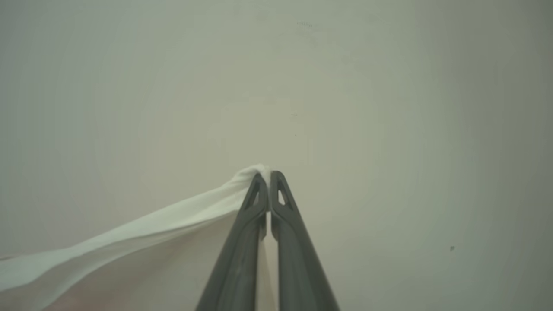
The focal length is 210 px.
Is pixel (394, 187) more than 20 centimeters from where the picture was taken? yes
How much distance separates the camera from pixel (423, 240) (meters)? Depth: 0.243 meters.
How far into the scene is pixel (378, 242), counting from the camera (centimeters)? Somewhere near 24.4 centimeters.
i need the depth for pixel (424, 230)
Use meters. Maybe 0.244 meters.
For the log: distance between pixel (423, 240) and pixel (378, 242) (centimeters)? Approximately 5.3 centimeters.
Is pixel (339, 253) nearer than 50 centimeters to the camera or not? yes
